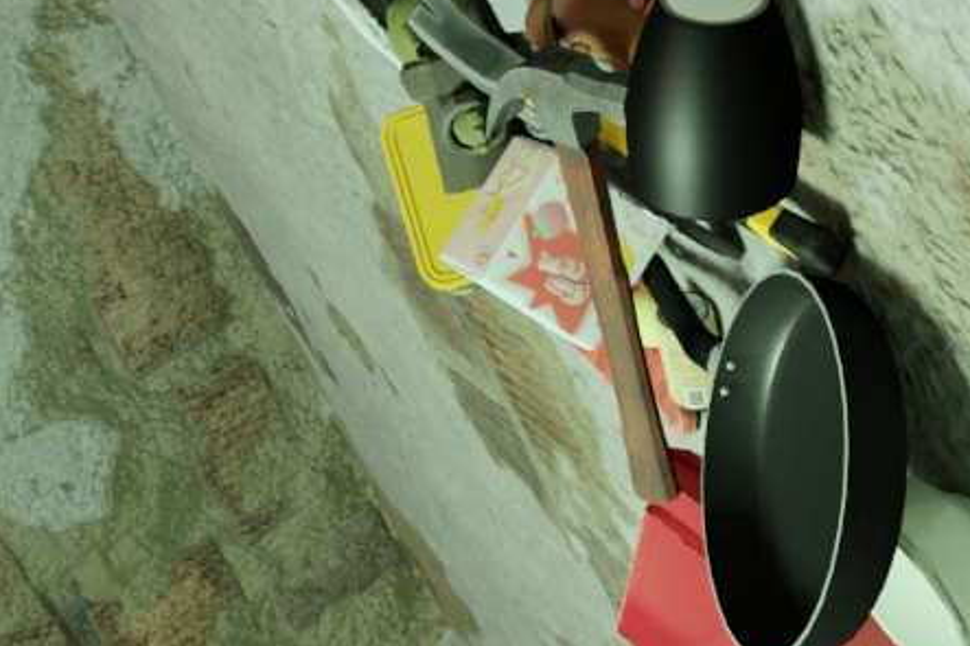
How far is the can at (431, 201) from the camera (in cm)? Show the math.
Edges: (409, 107), (462, 293)
Physical span across the view ≈ 14.0 cm
Span in pixels = √((462 - 409)² + (293 - 107)²) = 193 px
Focal length ≈ 2010 px
Depth = focal length · physical span / span in pixels = 2010 · 14.0 / 193 = 145.8 cm
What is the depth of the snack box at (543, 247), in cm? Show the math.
Edges: (495, 166), (645, 266)
Physical span across the view ≈ 11.3 cm
Span in pixels = √((645 - 495)² + (266 - 166)²) = 180 px
Depth = focal length · physical span / span in pixels = 2010 · 11.3 / 180 = 126.2 cm
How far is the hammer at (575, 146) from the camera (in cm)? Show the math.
Edges: (569, 48), (644, 503)
Physical span across the view ≈ 25.4 cm
Span in pixels = √((644 - 569)² + (503 - 48)²) = 461 px
Depth = focal length · physical span / span in pixels = 2010 · 25.4 / 461 = 110.7 cm
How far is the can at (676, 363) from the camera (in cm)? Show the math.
Edges: (665, 326), (700, 411)
Physical span across the view ≈ 5.9 cm
Span in pixels = √((700 - 665)² + (411 - 326)²) = 92 px
Depth = focal length · physical span / span in pixels = 2010 · 5.9 / 92 = 128.9 cm
